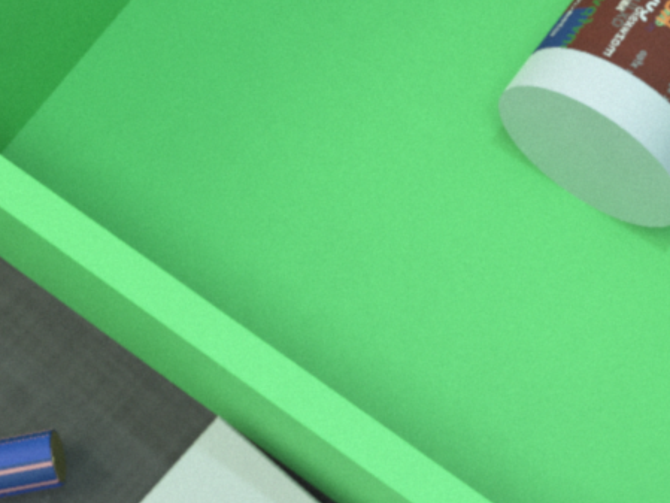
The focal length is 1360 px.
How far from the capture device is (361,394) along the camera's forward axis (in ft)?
1.424

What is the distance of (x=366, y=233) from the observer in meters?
0.452

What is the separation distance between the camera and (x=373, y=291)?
445 mm

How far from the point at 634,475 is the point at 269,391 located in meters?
0.154

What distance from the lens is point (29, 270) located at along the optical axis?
437 mm

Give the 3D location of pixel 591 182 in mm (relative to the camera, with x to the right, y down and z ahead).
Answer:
(82, -22, 433)

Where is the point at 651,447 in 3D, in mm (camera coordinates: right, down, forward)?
(99, 61, 422)

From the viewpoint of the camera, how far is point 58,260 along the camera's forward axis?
1.163ft

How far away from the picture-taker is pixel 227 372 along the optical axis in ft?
1.060

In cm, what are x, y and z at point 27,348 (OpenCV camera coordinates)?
(-10.2, 3.2, 45.0)

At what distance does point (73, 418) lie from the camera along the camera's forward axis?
0.441 metres

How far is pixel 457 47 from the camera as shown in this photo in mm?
472

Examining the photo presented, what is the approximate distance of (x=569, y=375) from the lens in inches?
16.99
